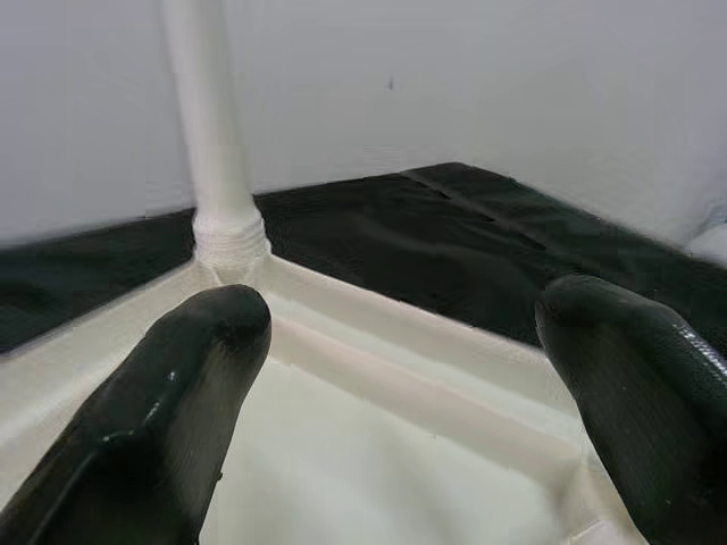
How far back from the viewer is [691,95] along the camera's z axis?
31.52 inches

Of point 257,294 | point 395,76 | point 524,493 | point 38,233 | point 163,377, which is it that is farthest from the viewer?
point 395,76

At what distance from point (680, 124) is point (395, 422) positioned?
0.85 metres

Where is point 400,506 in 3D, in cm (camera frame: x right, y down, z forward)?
(1.3, 10.3, 20.1)

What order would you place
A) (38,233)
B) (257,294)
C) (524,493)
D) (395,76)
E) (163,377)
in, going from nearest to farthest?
(163,377) → (257,294) → (524,493) → (38,233) → (395,76)

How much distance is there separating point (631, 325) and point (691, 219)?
904mm

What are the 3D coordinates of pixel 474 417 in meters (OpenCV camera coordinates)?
(0.051, 0.072, 0.225)

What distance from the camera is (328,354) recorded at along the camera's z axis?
0.26m

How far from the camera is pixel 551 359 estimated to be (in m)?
0.09

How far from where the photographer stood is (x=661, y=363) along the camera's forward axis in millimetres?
65

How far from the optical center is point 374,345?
0.883 feet

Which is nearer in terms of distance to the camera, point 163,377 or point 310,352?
point 163,377

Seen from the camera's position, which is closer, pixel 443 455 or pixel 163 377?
pixel 163 377

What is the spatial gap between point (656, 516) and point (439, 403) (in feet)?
0.56

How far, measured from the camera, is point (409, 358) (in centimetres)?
26.3

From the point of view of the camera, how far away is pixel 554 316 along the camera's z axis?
90 mm

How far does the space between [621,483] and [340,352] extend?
196 mm

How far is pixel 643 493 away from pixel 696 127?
3.147ft

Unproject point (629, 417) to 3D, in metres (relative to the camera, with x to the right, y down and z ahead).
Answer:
(0.040, 0.023, 0.071)

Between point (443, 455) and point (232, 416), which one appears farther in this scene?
point (443, 455)

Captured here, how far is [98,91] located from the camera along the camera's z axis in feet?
1.18

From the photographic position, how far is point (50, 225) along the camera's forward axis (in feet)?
1.25

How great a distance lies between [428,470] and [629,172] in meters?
0.81
